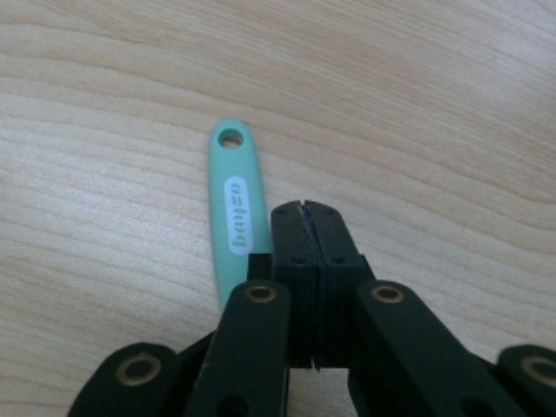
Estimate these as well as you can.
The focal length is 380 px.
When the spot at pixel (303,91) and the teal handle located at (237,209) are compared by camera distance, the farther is the spot at pixel (303,91).
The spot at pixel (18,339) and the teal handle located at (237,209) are 7.1 cm apart.
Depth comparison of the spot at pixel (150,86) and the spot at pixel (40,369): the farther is the spot at pixel (150,86).
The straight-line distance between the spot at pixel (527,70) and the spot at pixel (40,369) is 20.0 cm.
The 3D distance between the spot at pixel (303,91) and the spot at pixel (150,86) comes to 5.5 cm.
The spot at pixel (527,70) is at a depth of 15.2 cm.
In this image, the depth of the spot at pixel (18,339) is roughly 10.4 cm.
